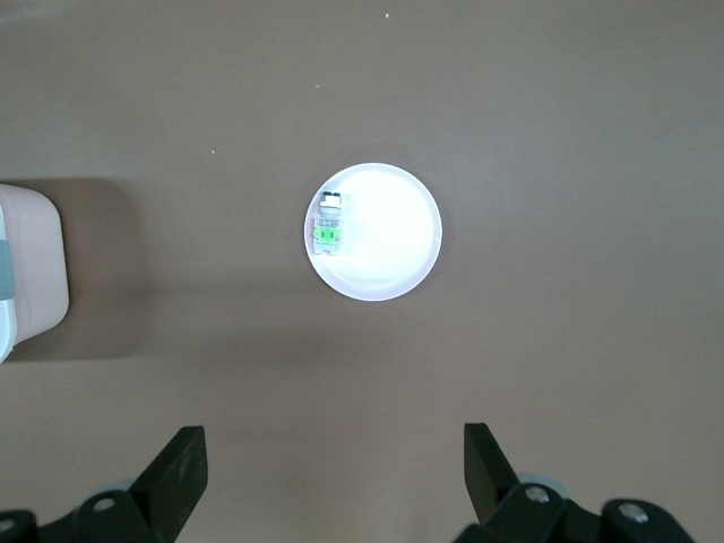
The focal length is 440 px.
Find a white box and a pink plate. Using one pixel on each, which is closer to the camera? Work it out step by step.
White box: at (28, 259), depth ≈ 51.6 cm
Pink plate: at (396, 225), depth ≈ 59.6 cm
Comparison: 51.6 < 59.6
Answer: white box
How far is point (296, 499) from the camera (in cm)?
64.9
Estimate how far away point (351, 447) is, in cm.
63.8
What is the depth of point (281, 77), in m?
0.582
